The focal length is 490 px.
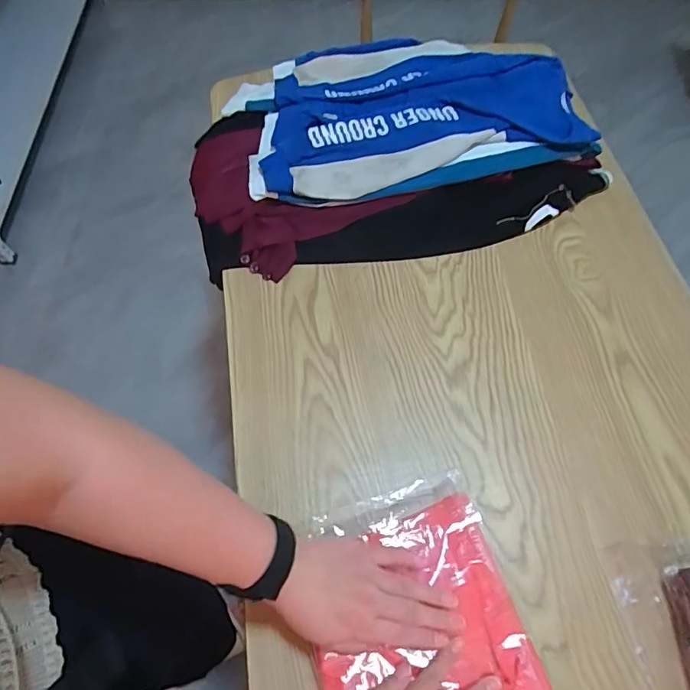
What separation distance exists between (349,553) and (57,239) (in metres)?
1.711

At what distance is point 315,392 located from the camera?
1.898 feet

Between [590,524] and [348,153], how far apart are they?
0.564 metres

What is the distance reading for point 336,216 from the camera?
0.682m

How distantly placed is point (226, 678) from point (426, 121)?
3.861ft

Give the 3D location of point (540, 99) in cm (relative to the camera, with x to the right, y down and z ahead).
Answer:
(30.9, -38.8, 77.5)

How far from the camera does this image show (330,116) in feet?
2.362

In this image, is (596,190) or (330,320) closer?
(330,320)

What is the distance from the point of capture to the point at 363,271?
654 mm

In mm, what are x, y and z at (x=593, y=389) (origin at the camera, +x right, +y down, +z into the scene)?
(294, 53, 580)

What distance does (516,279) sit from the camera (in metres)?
0.656

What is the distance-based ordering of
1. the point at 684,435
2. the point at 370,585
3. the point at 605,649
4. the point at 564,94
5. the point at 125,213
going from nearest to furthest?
the point at 370,585, the point at 605,649, the point at 684,435, the point at 564,94, the point at 125,213

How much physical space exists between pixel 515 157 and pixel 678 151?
1.686 meters

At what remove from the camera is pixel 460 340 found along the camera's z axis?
0.609m

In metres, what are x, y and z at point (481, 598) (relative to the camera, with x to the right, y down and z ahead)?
(0.121, 0.224, 0.434)

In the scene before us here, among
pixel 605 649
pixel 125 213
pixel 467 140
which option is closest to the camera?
pixel 605 649

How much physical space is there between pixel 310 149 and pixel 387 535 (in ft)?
1.736

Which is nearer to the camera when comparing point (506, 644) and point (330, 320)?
point (506, 644)

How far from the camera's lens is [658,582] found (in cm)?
47.2

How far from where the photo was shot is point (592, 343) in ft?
2.001

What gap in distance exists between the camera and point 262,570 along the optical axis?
37.7 centimetres

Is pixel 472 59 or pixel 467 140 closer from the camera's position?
pixel 467 140

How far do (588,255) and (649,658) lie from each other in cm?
47.0
